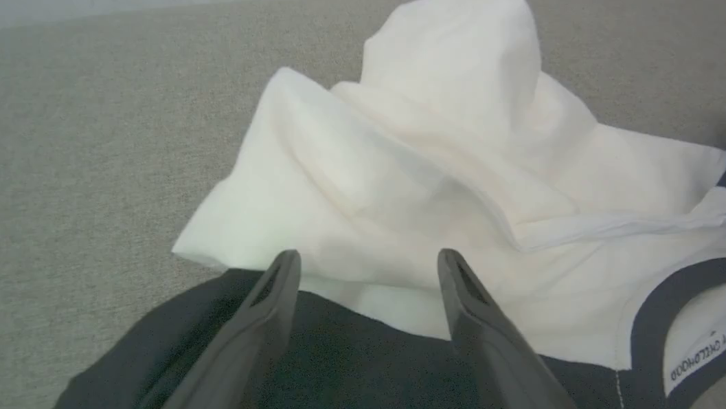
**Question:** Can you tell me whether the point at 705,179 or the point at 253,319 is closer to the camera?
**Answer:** The point at 253,319

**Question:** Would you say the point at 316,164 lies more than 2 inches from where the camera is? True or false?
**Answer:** True

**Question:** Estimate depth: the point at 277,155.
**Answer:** 5.2 inches

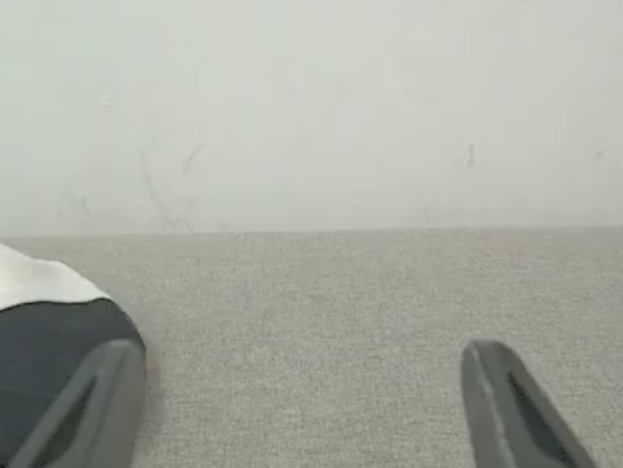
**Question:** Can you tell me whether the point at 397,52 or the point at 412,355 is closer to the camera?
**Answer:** The point at 412,355

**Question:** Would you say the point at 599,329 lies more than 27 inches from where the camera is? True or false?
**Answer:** False

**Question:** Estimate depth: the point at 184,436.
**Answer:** 12.5 inches

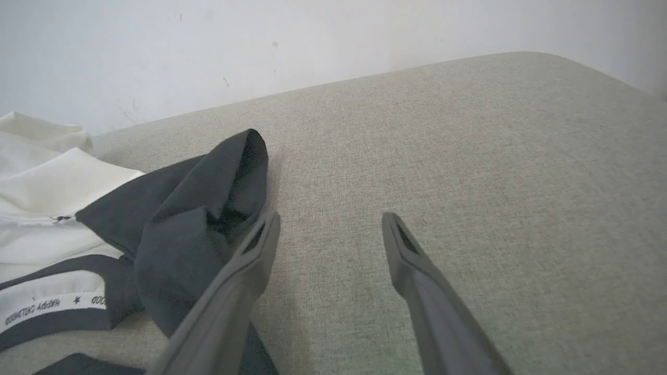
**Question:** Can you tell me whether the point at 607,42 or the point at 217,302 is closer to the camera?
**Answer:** The point at 217,302

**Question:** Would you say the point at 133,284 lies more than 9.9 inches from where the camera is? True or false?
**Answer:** False

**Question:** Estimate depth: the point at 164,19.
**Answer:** 17.6 inches

